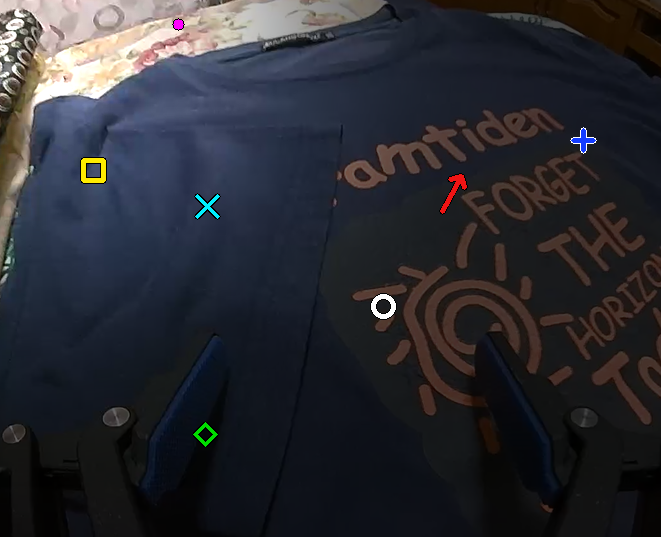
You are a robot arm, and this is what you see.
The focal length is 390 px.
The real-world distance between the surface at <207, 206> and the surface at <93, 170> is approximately 2.9 inches.
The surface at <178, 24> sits 37.1 inches from the camera.
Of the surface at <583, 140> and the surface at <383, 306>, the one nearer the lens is the surface at <383, 306>.
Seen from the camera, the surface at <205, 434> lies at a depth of 4.2 inches.
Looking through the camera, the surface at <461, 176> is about 6.8 inches away.
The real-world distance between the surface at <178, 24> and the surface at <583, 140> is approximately 45.6 inches.
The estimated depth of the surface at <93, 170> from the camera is 6.8 inches.
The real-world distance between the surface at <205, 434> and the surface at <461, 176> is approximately 5.9 inches.
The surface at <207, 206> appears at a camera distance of 6.3 inches.
